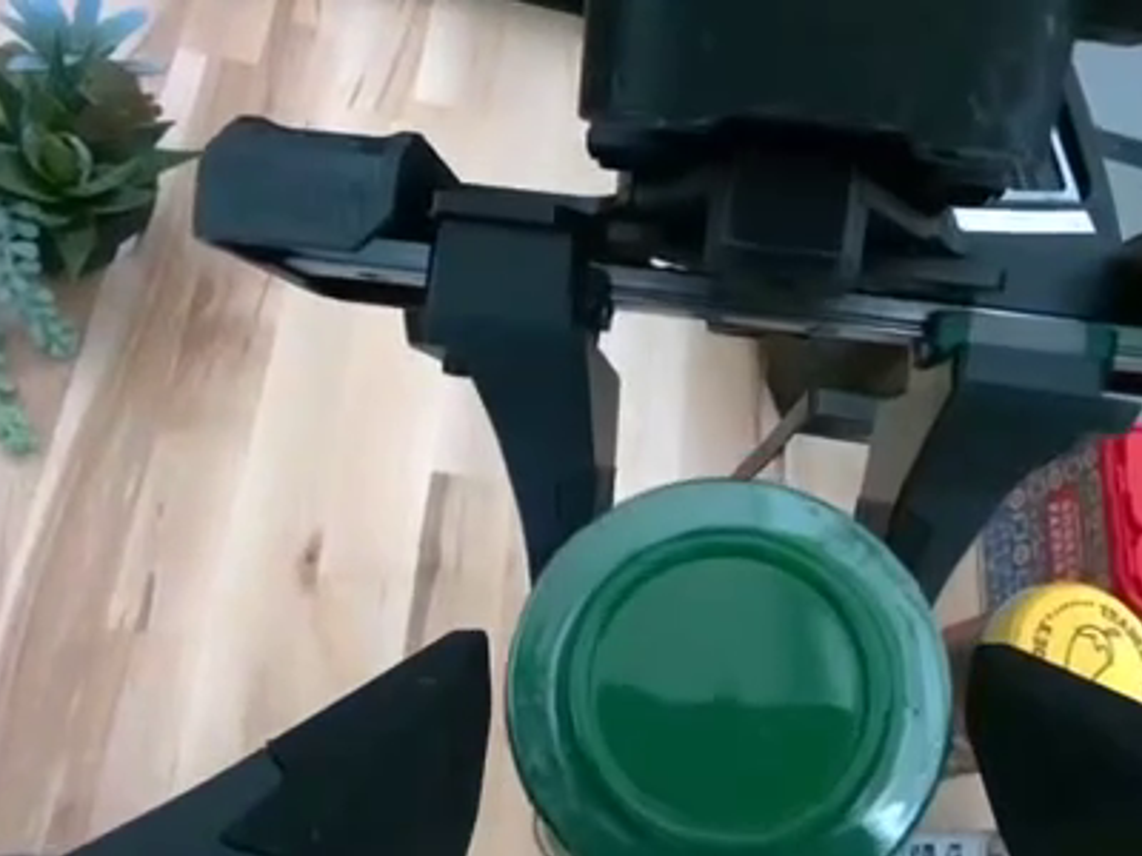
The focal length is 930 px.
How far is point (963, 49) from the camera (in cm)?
9.4
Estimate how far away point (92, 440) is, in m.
0.444
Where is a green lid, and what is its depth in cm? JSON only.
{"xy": [732, 671], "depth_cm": 8.8}
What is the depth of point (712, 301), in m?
0.156
